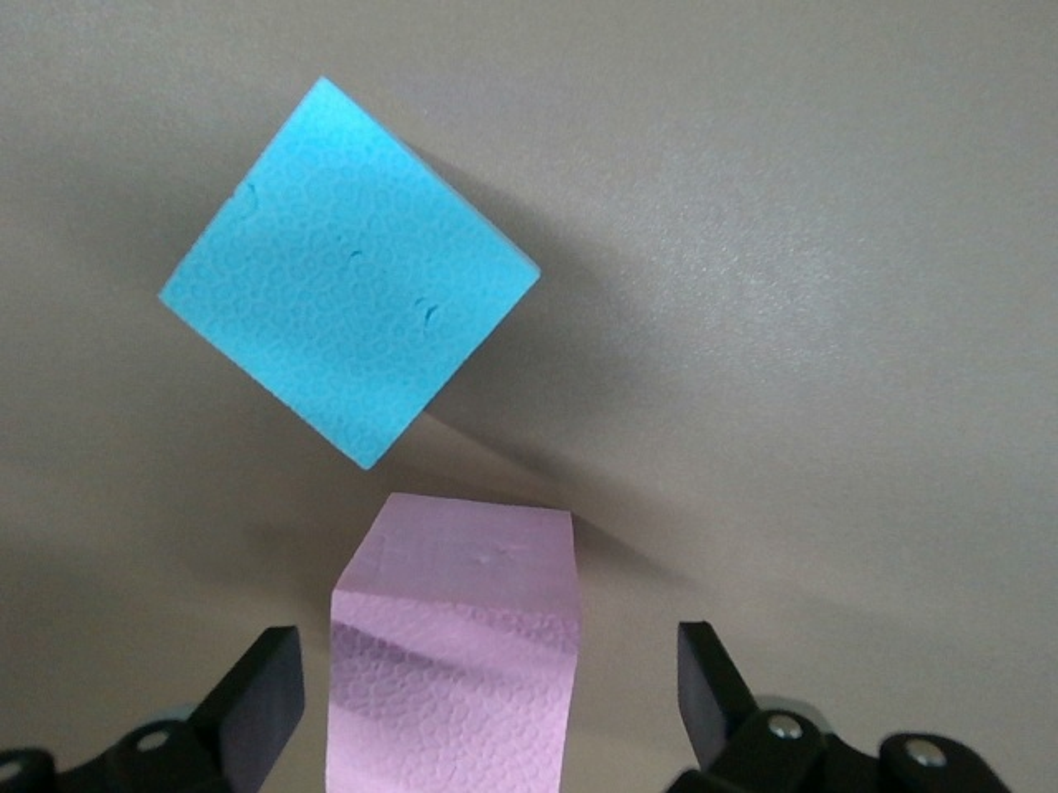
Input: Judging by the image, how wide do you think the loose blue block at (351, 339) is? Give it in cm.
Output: I'd estimate 5.7 cm.
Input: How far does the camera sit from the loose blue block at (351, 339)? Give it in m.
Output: I'd estimate 0.134 m.
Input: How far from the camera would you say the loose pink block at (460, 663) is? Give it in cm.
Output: 15.0 cm from the camera.
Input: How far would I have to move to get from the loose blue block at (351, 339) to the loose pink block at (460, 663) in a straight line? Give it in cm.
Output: About 7.9 cm apart.
